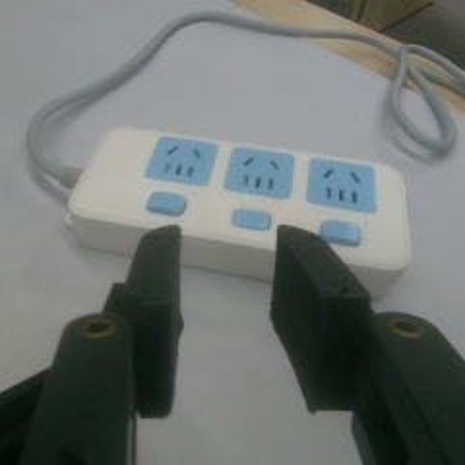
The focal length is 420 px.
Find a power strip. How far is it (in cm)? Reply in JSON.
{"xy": [221, 188], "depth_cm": 21.6}
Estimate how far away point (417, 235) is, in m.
0.235
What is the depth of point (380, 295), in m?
0.205
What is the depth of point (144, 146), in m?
0.237
